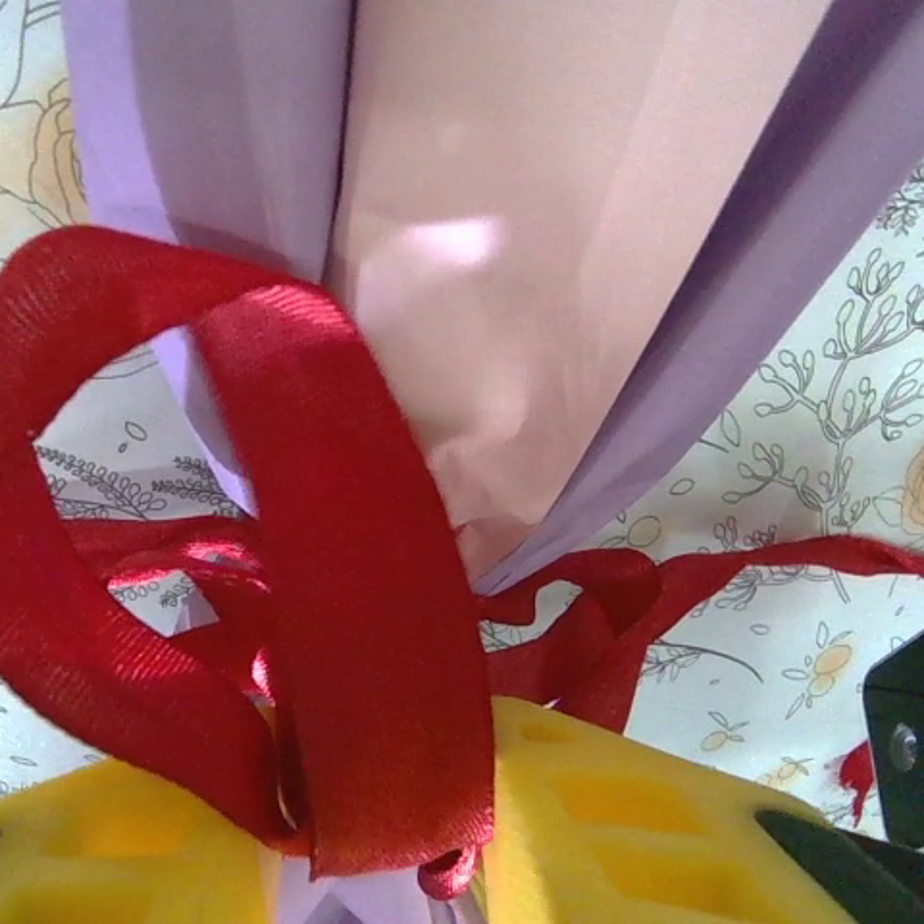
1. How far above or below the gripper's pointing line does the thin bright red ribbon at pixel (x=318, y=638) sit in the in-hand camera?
Offset is 2.5 centimeters up.
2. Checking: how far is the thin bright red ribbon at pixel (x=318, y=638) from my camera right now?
Somewhere near 7.2 centimeters.
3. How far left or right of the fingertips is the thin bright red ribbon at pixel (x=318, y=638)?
Approximately 0.6 centimeters left.
